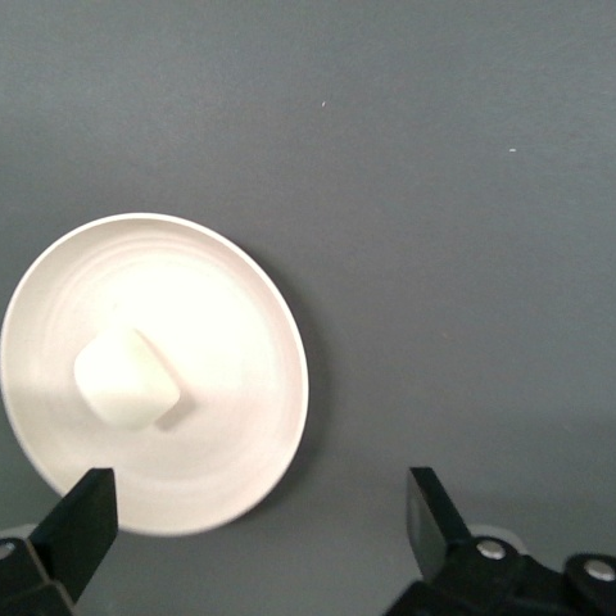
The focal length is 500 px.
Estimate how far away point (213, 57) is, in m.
0.293
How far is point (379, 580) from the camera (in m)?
0.316
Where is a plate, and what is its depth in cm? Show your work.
Pixel: (159, 276)
Opposite edges: (14, 293), (295, 451)
Size in the image = √((295 − 14)² + (451 − 293)²) = 322 px
Physical size ≈ 19.7 cm
Distance from the camera = focal length × physical size / size in the image = 500 × 19.7 / 322 = 30.6 cm
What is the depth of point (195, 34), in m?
0.293
